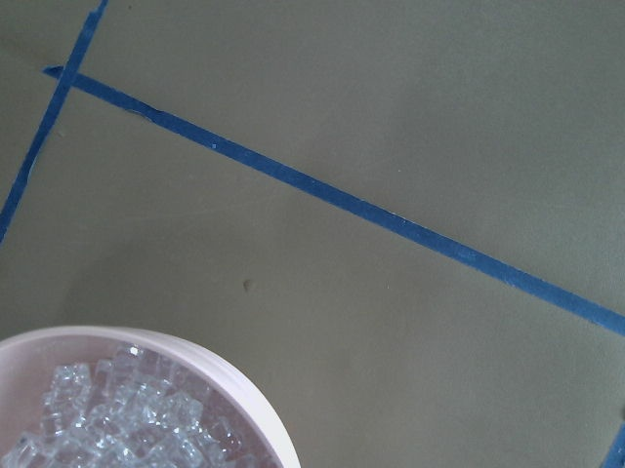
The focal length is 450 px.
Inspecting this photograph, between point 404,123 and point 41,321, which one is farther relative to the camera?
point 41,321

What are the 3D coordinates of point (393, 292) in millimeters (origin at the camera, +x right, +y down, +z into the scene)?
(47, 36, 270)

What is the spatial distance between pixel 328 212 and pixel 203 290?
9.3 cm

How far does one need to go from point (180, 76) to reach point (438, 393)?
9.97 inches

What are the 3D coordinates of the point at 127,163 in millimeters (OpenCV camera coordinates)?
(-121, -45, 294)

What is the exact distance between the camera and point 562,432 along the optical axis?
0.837ft

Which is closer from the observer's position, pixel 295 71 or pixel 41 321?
pixel 295 71

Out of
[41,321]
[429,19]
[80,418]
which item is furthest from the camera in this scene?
[41,321]

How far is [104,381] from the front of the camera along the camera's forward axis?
0.815 feet

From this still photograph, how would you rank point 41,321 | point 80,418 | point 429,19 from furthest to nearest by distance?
point 41,321 → point 429,19 → point 80,418

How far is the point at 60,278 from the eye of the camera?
0.983ft

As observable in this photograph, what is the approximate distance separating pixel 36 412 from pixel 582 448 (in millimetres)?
308

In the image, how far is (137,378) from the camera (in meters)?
0.245

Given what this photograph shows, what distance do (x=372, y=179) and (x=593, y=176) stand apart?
12.4cm

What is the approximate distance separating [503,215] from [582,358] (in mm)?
91

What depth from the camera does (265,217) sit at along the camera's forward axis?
281mm

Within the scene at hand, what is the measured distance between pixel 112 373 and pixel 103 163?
136 mm

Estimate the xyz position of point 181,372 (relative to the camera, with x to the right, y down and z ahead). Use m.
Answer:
(-0.071, 0.075, 0.241)

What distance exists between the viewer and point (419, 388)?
267mm

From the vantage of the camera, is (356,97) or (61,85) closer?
(356,97)

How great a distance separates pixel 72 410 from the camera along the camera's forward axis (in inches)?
9.78

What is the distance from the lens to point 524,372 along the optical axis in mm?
259

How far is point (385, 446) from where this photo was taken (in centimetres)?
26.9
